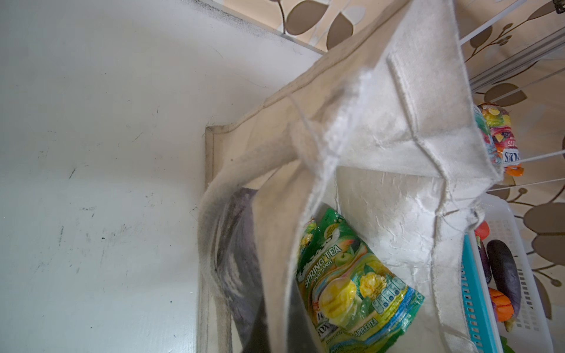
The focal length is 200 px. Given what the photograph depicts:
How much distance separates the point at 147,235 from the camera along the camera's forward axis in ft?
0.849

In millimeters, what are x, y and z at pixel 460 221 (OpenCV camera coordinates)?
(189, 46, 208)

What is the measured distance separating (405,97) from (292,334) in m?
0.133

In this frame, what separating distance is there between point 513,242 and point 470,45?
53.0 cm

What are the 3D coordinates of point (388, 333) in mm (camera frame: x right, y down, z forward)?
(116, 162, 215)

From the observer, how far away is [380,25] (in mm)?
91

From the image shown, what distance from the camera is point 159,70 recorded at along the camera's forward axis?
322mm

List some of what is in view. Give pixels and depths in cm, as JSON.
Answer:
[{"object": "green snack packet", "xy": [352, 281], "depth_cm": 23.3}]

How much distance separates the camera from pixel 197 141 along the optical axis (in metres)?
0.320

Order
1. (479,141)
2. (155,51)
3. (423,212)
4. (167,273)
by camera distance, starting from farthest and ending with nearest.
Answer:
(155,51) → (167,273) → (423,212) → (479,141)

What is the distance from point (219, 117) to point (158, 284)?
0.251m

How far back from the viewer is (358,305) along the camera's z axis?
0.740 ft

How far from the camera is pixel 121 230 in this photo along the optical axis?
24.8 centimetres

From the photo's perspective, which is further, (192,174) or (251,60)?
(251,60)

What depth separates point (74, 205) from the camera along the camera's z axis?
23.5 centimetres

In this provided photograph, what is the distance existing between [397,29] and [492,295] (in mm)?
694

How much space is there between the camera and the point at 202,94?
34.5 cm
